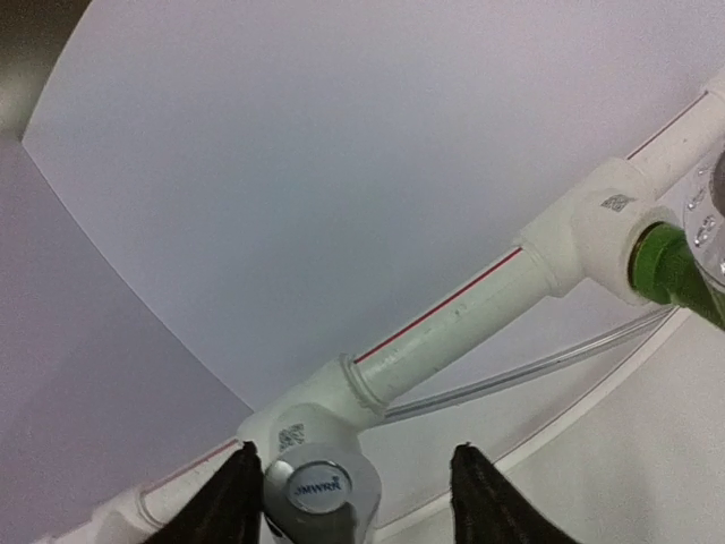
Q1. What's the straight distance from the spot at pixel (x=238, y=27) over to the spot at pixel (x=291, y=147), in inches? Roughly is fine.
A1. They're about 7 in apart.

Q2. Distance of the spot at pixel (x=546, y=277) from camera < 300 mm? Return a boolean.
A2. true

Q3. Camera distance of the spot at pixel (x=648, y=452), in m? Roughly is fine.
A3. Depth: 0.34 m.

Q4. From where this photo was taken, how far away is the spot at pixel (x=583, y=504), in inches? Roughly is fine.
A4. Approximately 14 in.

